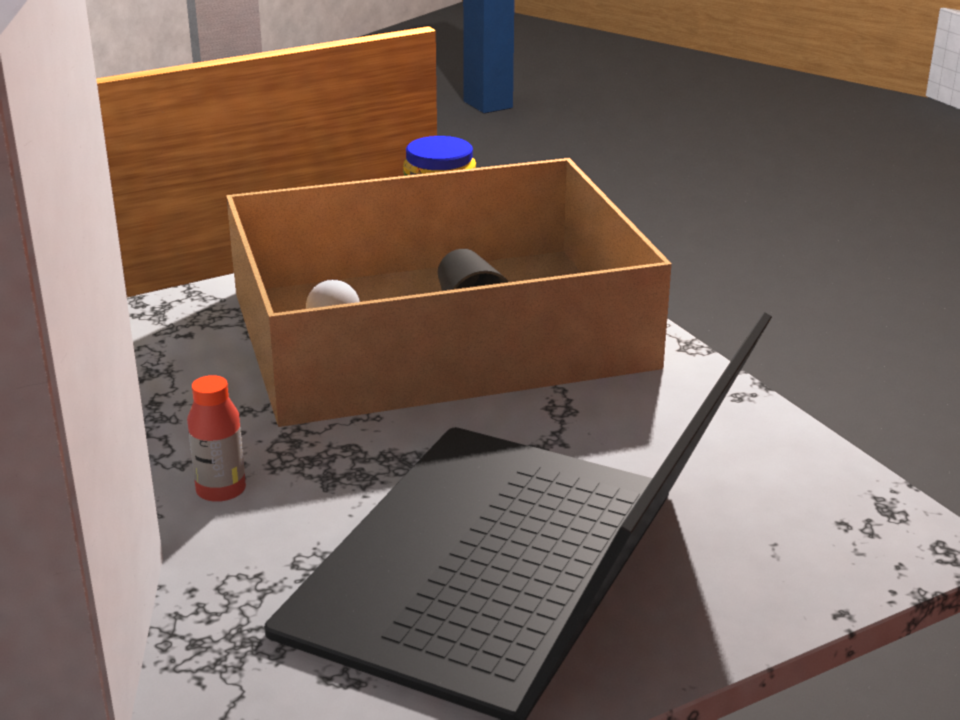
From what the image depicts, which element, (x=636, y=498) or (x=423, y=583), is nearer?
(x=423, y=583)

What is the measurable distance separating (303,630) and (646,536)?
0.31 meters

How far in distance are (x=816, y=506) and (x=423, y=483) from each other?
13.65 inches

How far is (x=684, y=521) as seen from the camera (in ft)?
3.94

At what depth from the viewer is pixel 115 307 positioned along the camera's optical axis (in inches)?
38.95

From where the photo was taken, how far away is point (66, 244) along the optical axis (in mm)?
843

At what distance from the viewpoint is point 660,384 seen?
1.40m

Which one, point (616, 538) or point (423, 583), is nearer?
point (616, 538)

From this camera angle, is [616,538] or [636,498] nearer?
[616,538]

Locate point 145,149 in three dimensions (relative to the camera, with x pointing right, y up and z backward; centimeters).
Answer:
(-42.1, 26.5, -174.3)

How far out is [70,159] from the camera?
863mm

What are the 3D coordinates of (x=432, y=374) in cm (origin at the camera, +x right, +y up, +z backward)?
(-4.6, -1.4, -135.4)

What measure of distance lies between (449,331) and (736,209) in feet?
7.58

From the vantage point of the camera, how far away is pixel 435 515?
1186mm

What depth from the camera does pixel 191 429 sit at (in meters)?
1.20

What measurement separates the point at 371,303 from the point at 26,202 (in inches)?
22.28

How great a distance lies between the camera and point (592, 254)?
1577mm
